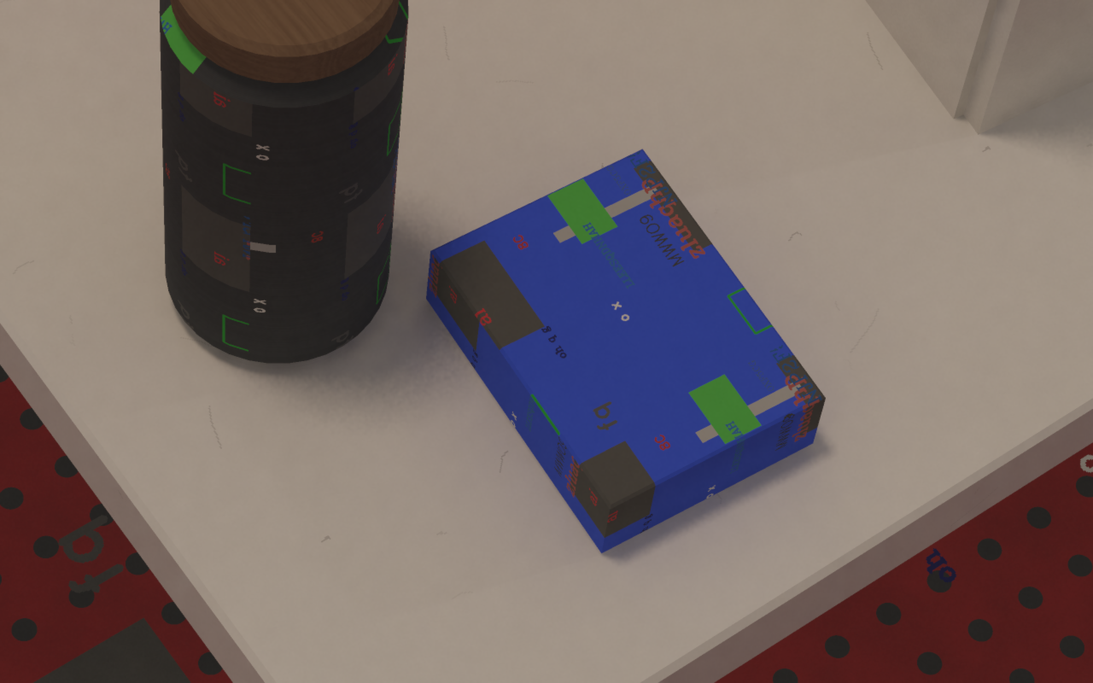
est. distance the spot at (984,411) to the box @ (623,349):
4.2 in
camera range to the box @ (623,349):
39.6 in
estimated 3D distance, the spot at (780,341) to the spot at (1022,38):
4.6 in
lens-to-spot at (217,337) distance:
40.0 in
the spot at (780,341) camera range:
39.8 in
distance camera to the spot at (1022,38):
41.2 in
